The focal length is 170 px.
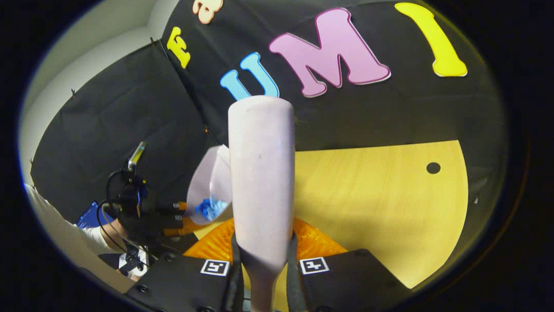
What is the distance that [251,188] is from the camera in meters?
0.082

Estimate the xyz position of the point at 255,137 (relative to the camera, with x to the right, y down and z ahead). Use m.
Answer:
(-0.010, -0.010, 0.079)

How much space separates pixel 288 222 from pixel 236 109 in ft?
0.255

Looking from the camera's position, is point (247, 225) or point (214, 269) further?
point (247, 225)

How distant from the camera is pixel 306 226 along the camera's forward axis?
0.110 metres

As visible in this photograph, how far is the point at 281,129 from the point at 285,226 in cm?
6.2

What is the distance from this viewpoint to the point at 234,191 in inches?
3.47

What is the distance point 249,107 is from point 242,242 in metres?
0.089

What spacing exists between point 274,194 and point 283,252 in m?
0.049

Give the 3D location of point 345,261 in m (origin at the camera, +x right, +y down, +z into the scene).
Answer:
(0.035, 0.059, 0.060)

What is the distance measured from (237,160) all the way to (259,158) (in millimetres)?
13

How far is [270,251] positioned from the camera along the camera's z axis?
86mm

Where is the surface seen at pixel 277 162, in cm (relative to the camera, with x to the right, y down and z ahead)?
(0.0, 0.4, 8.2)

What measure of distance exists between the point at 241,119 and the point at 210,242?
8.7 centimetres

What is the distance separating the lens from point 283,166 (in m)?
0.084

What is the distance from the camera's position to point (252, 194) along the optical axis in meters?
0.082

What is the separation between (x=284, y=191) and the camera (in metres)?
0.086

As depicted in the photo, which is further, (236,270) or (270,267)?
(270,267)

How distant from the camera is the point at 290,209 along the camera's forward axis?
0.091 meters

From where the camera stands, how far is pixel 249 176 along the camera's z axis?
0.267 ft
